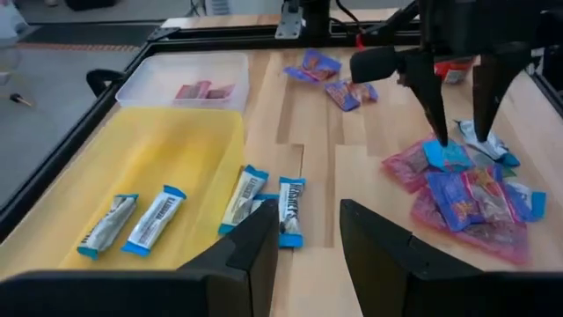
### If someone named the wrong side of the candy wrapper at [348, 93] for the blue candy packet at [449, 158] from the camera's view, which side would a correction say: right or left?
right

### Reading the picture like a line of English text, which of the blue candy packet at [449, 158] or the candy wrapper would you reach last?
the blue candy packet

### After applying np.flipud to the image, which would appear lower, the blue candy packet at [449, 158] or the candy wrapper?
the candy wrapper

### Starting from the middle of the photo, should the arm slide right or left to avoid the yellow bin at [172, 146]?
right

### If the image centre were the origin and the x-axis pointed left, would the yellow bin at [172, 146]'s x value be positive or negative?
positive

